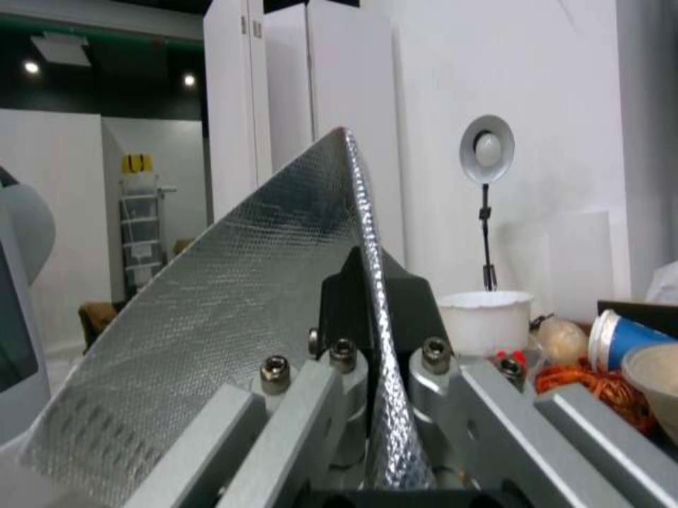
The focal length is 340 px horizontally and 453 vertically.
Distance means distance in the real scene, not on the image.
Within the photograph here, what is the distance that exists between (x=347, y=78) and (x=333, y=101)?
0.096m

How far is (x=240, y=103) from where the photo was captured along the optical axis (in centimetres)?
120.8

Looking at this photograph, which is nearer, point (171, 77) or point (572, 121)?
point (572, 121)

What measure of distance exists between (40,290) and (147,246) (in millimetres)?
894

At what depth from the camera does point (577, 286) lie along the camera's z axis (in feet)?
2.797

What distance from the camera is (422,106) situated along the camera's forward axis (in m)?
1.405

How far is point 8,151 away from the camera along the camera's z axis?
2494 mm

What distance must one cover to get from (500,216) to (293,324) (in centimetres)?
106.8

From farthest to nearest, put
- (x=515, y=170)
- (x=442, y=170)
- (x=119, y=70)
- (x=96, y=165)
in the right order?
1. (x=119, y=70)
2. (x=96, y=165)
3. (x=442, y=170)
4. (x=515, y=170)

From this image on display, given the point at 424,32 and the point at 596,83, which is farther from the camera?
the point at 424,32

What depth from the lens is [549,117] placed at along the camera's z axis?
3.053 feet

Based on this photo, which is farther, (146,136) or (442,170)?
(146,136)

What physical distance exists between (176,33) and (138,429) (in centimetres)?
411.5

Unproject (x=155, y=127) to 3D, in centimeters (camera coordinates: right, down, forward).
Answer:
(-269.1, -139.0, 491.8)

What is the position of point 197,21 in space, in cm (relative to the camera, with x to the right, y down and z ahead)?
(-153.1, -185.7, 359.5)

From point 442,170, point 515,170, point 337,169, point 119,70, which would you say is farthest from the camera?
point 119,70

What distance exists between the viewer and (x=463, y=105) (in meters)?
1.212

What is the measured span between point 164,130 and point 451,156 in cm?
488.2

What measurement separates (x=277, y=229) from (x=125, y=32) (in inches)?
160.64

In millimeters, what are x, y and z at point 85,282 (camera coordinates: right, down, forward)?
(-2032, 160, 2691)

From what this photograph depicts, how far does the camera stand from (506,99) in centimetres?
104.9

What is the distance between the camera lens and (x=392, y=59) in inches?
59.81

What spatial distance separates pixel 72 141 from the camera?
268.2 centimetres
